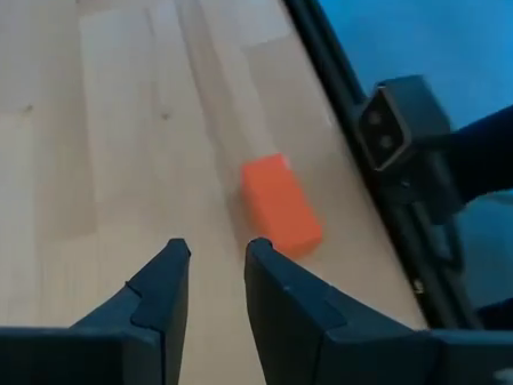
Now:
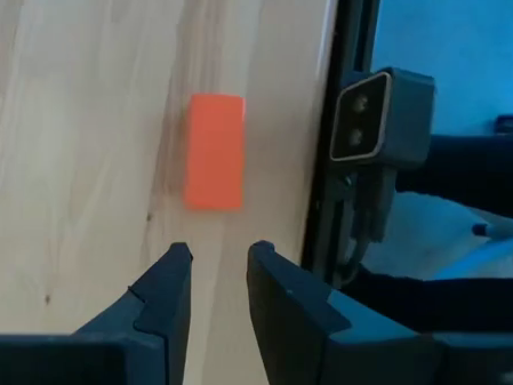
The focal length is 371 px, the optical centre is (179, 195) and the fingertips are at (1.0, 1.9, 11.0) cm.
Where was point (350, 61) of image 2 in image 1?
[348, 100]
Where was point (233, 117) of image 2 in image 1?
[280, 169]
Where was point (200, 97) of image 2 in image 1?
[248, 164]
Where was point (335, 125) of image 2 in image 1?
[363, 144]
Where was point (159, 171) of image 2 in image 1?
[240, 240]
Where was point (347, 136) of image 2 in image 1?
[378, 142]
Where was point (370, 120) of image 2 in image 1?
[389, 123]
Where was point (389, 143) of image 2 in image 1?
[413, 129]
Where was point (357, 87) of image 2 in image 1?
[364, 110]
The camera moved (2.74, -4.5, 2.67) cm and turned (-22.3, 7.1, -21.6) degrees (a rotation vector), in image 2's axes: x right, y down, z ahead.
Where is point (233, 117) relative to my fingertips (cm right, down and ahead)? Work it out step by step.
In image 1: (280, 169)
Lens distortion: small
With the camera's turn undone = (280, 169) rotated by (22.3, -7.1, 21.6) degrees = (270, 53)
Parallax in y = 53 - 117 = -64 px
Pixels from centre = 53 - 195 = -142 px
Depth = (focal length · move down - pixels from centre · move ahead) / parallax = (371 · (-4.5) - (-142) · 2.67) / (-64) = (-1669.5 - (-379.14)) / (-64) = -1290.36 / (-64) = 20.2 cm
Right of the camera = (x - centre x) · depth / focal length = (233 - 179) · 20.2 / 371 = 2.9 cm
Down from the camera = (y - centre y) · depth / focal length = (117 - 195) · 20.2 / 371 = -4.2 cm
From the fingertips = (right, down, depth) - fingertips = (2.9, -4.2, 20.2) - (1.0, 1.9, 11.0) = (1.9, -6.1, 9.2) cm
If I closed now, would that point be between the fingertips? no
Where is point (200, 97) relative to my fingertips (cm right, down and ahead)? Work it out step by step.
In image 1: (248, 164)
Lens distortion: small
With the camera's turn undone = (248, 164) rotated by (22.3, -7.1, 21.6) degrees = (242, 34)
Parallax in y = 34 - 97 = -63 px
Pixels from centre = 34 - 195 = -161 px
Depth = (focal length · move down - pixels from centre · move ahead) / parallax = (371 · (-4.5) - (-161) · 2.67) / (-63) = (-1669.5 - (-429.87)) / (-63) = -1239.63 / (-63) = 19.7 cm
Right of the camera = (x - centre x) · depth / focal length = (200 - 179) · 19.7 / 371 = 1.1 cm
Down from the camera = (y - centre y) · depth / focal length = (97 - 195) · 19.7 / 371 = -5.2 cm
From the fingertips = (right, down, depth) - fingertips = (1.1, -5.2, 19.7) - (1.0, 1.9, 11.0) = (0.1, -7.1, 8.7) cm
If I closed now, would that point be between the fingertips? no
